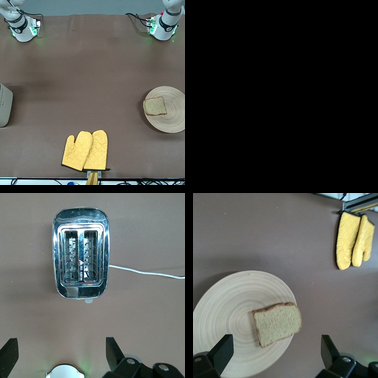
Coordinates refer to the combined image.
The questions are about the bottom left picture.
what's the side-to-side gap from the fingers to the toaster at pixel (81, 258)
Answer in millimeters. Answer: 38 millimeters right
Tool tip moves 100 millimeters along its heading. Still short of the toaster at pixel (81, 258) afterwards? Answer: yes
